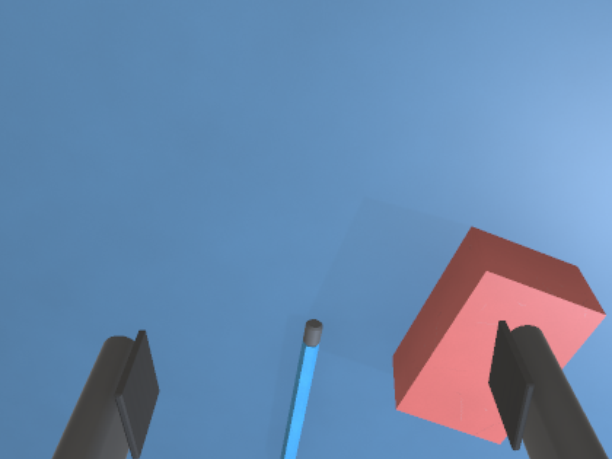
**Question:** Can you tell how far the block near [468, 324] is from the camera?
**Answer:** 21.4 cm

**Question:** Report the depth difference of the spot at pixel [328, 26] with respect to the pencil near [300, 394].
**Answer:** -7.8 cm

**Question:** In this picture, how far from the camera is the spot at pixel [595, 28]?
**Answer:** 18.8 cm

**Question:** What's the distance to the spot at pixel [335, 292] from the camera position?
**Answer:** 25.1 cm

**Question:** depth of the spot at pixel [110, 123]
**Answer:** 22.0 cm

